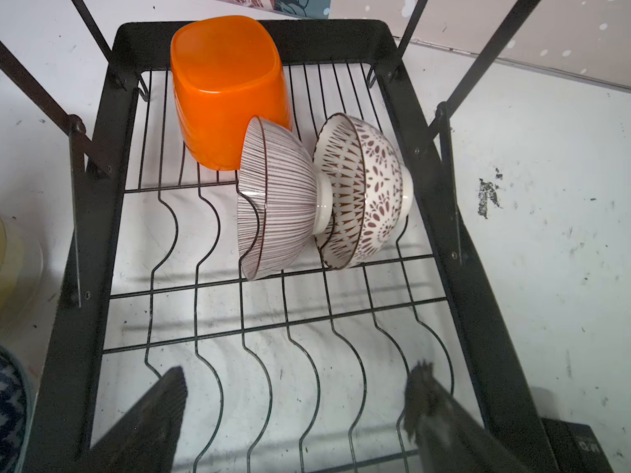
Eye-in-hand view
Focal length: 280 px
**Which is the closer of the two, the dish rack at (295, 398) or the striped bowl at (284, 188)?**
striped bowl

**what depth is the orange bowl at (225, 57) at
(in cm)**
22.6

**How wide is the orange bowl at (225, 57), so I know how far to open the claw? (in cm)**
9.1

